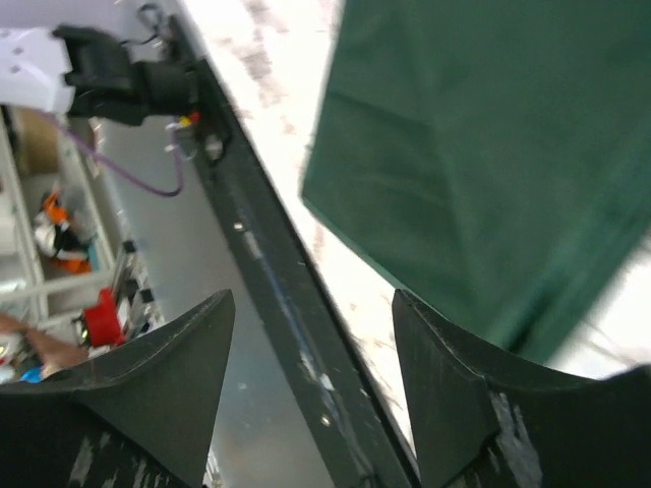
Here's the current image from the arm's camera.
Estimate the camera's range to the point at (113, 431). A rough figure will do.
6 centimeters.
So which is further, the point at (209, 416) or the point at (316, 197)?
The point at (316, 197).
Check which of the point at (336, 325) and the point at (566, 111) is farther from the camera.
The point at (336, 325).
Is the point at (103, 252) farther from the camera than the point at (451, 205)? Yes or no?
Yes.
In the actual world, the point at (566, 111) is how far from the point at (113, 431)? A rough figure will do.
23 centimeters.
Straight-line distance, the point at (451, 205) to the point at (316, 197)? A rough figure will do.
14 centimeters.
